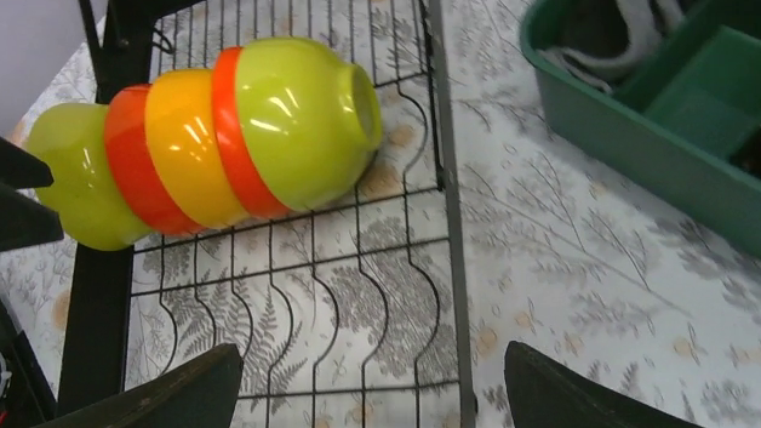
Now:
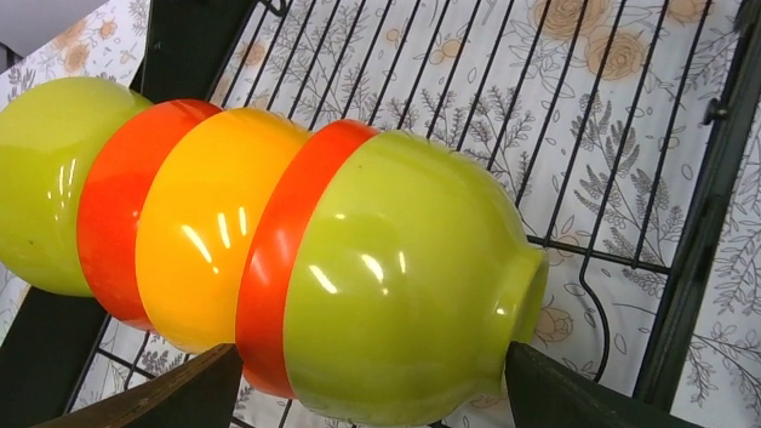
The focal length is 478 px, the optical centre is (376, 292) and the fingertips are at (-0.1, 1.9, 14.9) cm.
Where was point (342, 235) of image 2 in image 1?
[255, 96]
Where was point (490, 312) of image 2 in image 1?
[339, 94]
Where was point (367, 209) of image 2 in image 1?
[260, 75]
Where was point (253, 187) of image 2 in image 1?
[197, 103]
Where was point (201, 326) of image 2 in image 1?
[211, 189]
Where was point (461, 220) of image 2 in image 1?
[307, 61]
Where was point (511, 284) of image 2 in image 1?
[344, 79]
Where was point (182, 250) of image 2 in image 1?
[177, 154]
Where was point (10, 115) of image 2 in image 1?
[36, 134]
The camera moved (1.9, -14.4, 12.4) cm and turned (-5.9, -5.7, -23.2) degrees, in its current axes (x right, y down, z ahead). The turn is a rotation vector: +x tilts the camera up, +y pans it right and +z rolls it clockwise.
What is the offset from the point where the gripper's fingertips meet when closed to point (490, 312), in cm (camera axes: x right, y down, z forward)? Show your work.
In image 1: (339, 94)
Lens distortion: small
Corrected for the turn = (339, 94) rotated by (5.9, 5.7, 23.2) degrees = (480, 45)
Disparity in y = 45 - 312 = -267 px
Pixels from centre = 45 - 292 = -247 px
Depth = (focal length * move down - pixels from centre * move ahead) / disparity = (478 * (-14.4) - (-247) * 12.4) / (-267) = (-6883.2 - (-3062.8)) / (-267) = -3820.4 / (-267) = 14.3 cm
Right of the camera = (x - centre x) * depth / focal length = (490 - 376) * 14.3 / 478 = 3.4 cm
Down from the camera = (y - centre y) * depth / focal length = (312 - 292) * 14.3 / 478 = 0.6 cm
From the fingertips = (right, down, depth) - fingertips = (3.4, 0.6, 14.3) - (-0.1, 1.9, 14.9) = (3.5, -1.3, -0.6) cm
Would closing now pinch that exact spot? maybe
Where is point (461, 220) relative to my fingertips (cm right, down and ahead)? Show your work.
In image 1: (307, 61)
Lens distortion: small
Corrected for the turn = (307, 61) rotated by (5.9, 5.7, 23.2) degrees = (463, -2)
Disparity in y = -2 - 220 = -222 px
Pixels from centre = -2 - 292 = -294 px
Depth = (focal length * move down - pixels from centre * move ahead) / disparity = (478 * (-14.4) - (-294) * 12.4) / (-222) = (-6883.2 - (-3645.6)) / (-222) = -3237.6 / (-222) = 14.6 cm
Right of the camera = (x - centre x) * depth / focal length = (461 - 376) * 14.6 / 478 = 2.6 cm
Down from the camera = (y - centre y) * depth / focal length = (220 - 292) * 14.6 / 478 = -2.2 cm
From the fingertips = (right, down, depth) - fingertips = (2.6, -2.2, 14.6) - (-0.1, 1.9, 14.9) = (2.7, -4.1, -0.3) cm
Would closing now pinch that exact spot? no
